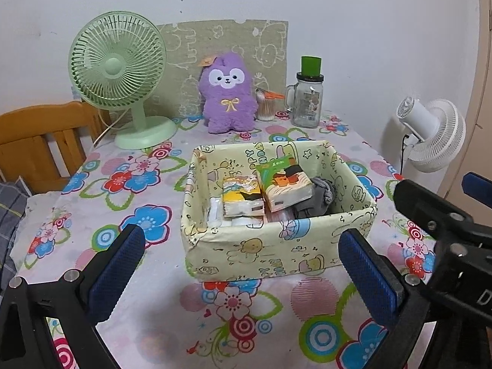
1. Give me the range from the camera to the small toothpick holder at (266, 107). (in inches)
about 24.5 inches
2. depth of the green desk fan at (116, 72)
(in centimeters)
about 38.3 centimeters
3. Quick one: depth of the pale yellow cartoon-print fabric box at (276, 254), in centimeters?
about 21.2 centimeters
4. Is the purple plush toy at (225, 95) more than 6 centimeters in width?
yes
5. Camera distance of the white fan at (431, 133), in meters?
about 0.597 meters
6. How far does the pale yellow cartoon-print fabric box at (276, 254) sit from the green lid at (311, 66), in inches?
about 18.5 inches
